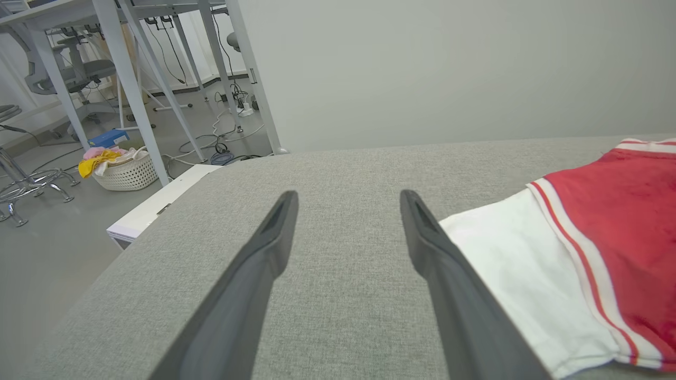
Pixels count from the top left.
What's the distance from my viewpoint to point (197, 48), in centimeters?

approximately 249.8 centimeters

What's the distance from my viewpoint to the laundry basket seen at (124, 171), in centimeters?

approximately 106.7 centimeters

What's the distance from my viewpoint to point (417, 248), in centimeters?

approximately 8.6 centimeters

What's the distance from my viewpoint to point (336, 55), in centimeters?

approximately 54.7 centimeters

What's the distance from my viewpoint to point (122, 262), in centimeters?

approximately 28.5 centimeters

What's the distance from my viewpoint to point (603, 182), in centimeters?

approximately 20.4 centimeters

